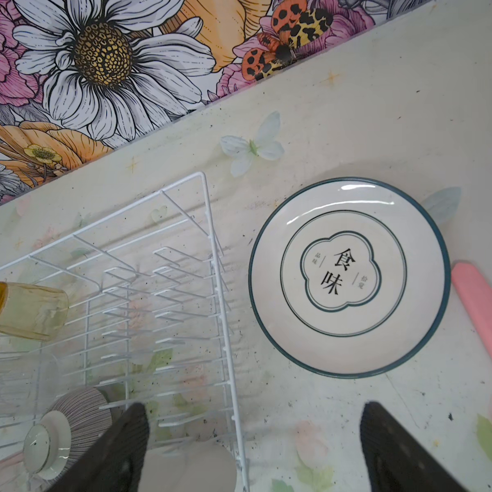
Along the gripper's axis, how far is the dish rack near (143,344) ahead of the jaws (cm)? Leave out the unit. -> 25.4
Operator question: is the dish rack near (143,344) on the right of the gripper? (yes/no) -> No
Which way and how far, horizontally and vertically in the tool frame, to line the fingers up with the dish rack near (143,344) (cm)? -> left 16.1; down 20.1
